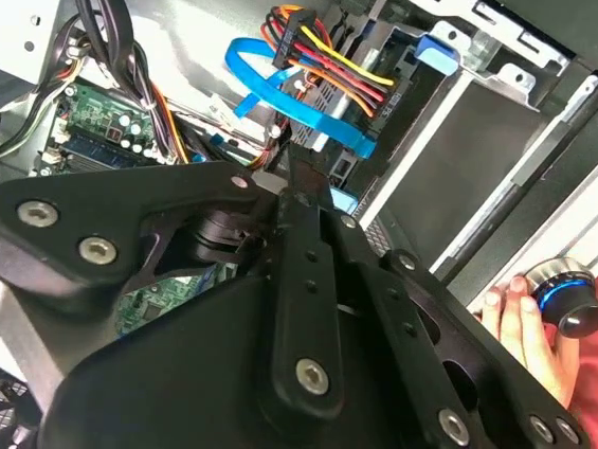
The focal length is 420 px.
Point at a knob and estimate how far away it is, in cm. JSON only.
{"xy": [575, 302], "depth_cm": 38.6}
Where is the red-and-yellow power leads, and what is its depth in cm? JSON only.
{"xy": [342, 61], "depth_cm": 17.0}
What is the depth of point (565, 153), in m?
0.172
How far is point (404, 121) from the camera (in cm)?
18.6
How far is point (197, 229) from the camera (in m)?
0.115
